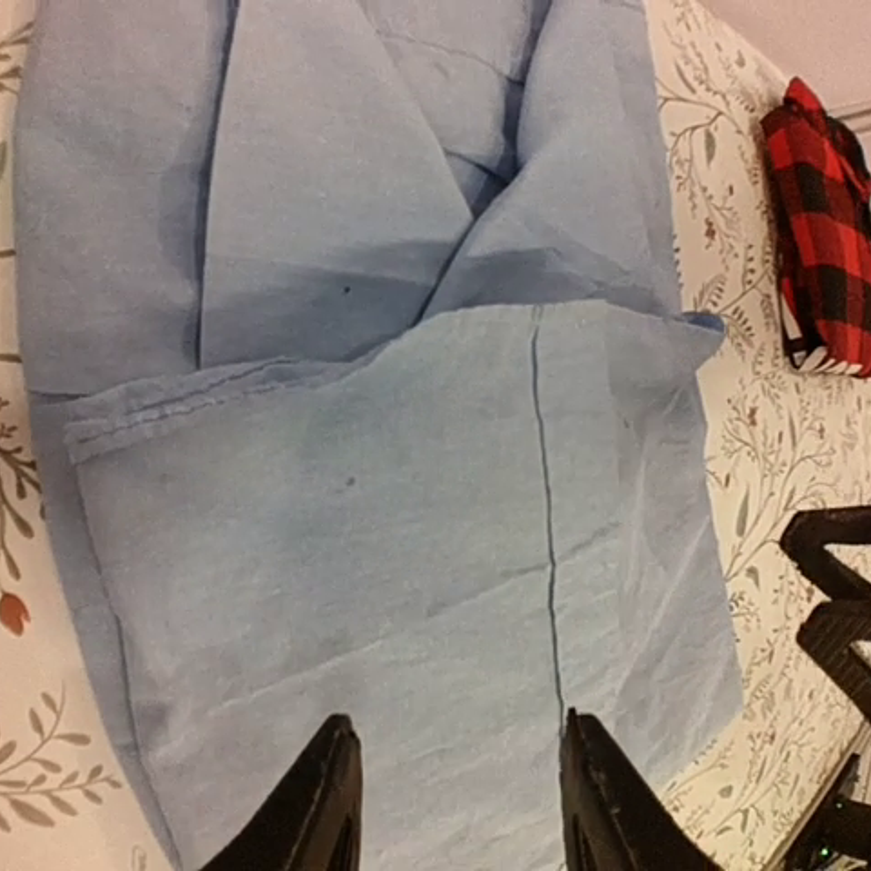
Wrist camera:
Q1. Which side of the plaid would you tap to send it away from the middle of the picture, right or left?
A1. left

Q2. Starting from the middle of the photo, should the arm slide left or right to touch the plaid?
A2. right

